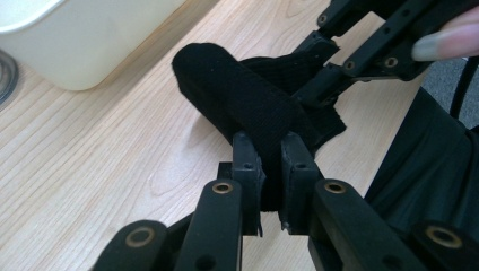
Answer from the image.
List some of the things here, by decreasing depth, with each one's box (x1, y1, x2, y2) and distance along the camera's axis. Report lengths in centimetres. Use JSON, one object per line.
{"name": "round metal object", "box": [0, 51, 18, 111], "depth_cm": 19.2}
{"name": "white plastic bin", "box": [0, 0, 184, 90], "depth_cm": 15.4}
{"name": "round metal object", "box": [384, 58, 399, 68], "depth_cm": 12.3}
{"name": "round metal object", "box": [324, 182, 346, 194], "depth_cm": 6.9}

